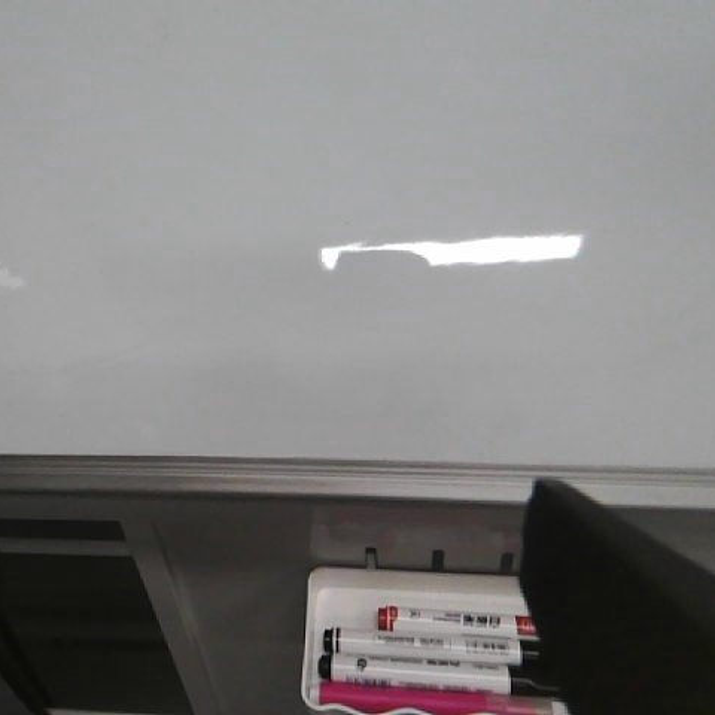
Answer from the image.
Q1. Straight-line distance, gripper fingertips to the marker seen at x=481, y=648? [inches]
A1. 14.2

